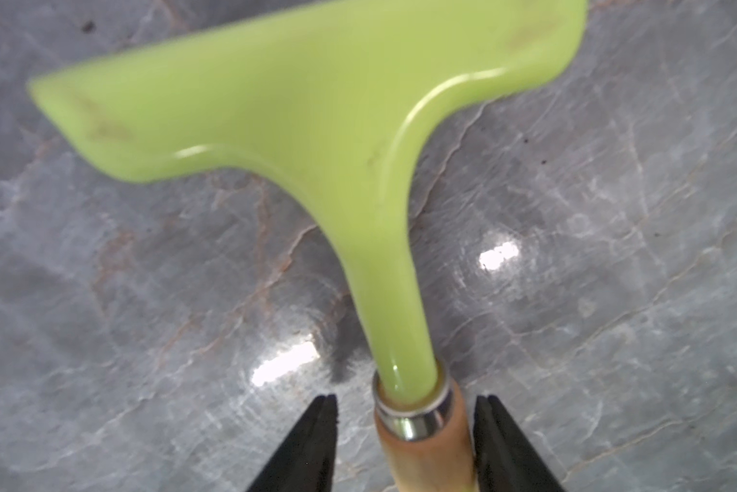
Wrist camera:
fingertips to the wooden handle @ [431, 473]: 19 millimeters
